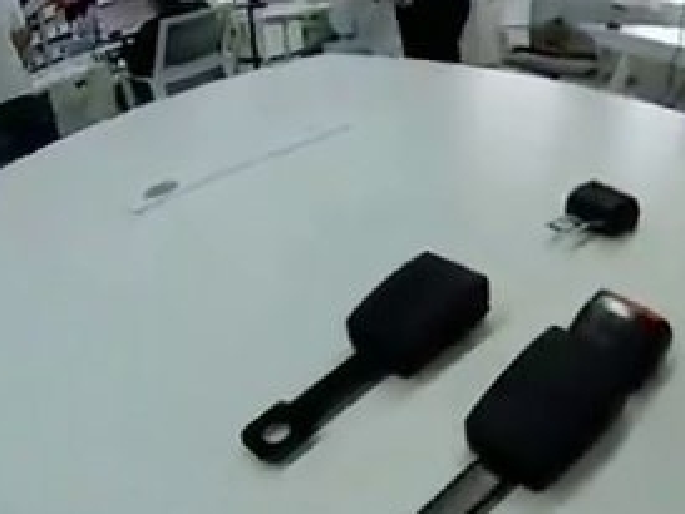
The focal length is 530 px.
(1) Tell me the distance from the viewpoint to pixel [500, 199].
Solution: 43.2 cm
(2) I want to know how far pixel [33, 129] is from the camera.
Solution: 201.1 cm
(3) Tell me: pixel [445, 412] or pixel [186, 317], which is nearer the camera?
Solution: pixel [445, 412]
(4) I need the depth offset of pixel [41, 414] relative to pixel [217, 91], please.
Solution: -66.1 cm
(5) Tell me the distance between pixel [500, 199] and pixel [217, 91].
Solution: 66.2 cm
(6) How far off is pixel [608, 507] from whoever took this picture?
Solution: 18.3 cm
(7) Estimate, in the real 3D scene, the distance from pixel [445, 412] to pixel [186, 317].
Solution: 17.8 cm
